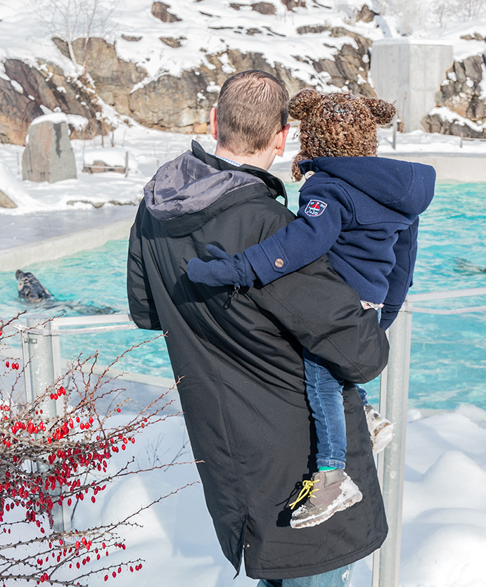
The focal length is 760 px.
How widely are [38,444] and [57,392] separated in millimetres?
196

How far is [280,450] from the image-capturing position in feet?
5.87

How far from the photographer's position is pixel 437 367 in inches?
140

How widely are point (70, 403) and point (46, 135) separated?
8.20 m

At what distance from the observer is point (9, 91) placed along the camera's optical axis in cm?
1317

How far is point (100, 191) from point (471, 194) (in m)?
6.11

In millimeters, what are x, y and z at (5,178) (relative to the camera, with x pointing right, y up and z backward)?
(-2862, 1393, -9399)

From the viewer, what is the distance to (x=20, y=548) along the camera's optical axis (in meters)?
2.11

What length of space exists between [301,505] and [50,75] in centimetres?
1355

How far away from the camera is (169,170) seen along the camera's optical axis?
1.75 metres

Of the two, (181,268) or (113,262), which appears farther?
(113,262)

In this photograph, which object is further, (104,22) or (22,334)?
(104,22)

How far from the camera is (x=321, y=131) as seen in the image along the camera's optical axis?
1793mm

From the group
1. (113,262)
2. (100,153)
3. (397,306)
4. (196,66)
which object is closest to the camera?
(397,306)

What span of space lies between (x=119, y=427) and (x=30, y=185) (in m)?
8.92

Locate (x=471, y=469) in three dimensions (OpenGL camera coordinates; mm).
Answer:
(905, -698, -3007)

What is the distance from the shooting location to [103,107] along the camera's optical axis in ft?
48.1

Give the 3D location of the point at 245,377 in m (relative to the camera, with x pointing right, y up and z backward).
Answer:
(0.01, -0.19, -1.77)

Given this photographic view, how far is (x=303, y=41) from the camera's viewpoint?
1689cm

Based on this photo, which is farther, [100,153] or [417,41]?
[417,41]

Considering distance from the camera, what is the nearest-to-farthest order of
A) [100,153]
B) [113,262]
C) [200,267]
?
1. [200,267]
2. [113,262]
3. [100,153]

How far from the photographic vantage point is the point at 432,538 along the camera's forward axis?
2762mm

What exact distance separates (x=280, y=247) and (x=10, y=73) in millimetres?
13152
